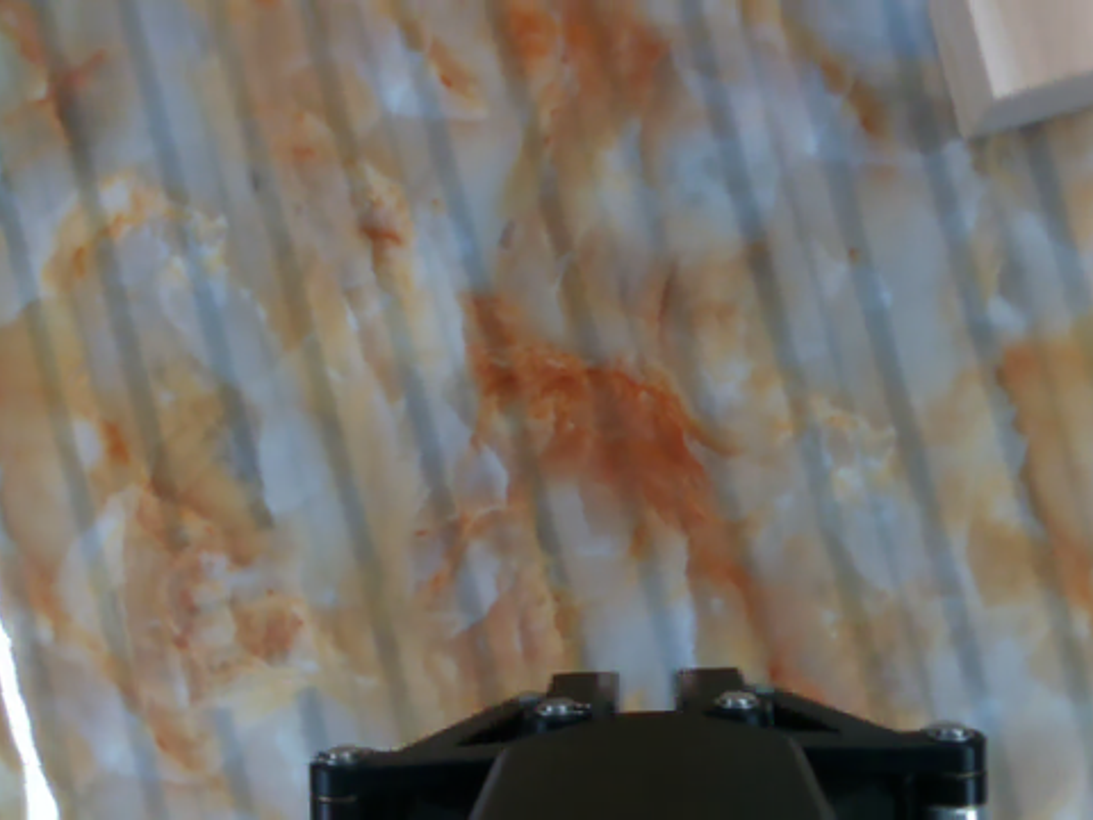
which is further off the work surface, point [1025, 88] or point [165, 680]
point [1025, 88]
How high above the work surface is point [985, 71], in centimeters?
5.8
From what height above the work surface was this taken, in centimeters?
43.9
